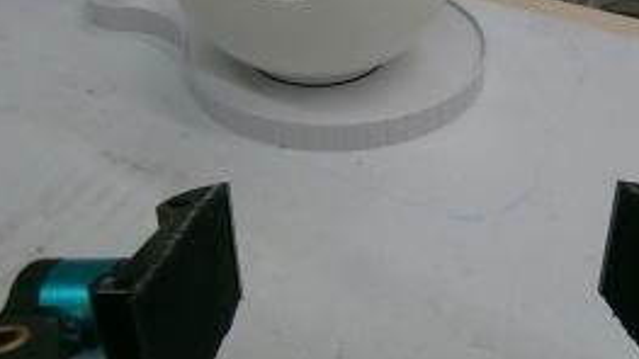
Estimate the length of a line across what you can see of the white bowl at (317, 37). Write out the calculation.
Physical span ≈ 10.7 cm
Opposite edges: (191, 21), (431, 18)
Apparent span = √((431 - 191)² + (21 - 18)²) = 240 px
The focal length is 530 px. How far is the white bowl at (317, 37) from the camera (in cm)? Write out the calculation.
Distance = focal length × physical span / apparent span = 530 × 10.7 / 240 = 23.6 cm
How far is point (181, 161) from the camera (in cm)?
24.2
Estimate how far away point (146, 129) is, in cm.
25.7
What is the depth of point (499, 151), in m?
0.250
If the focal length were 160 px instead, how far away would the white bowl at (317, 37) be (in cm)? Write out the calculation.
Distance = focal length × physical span / apparent span = 160 × 10.7 / 240 = 7.1 cm
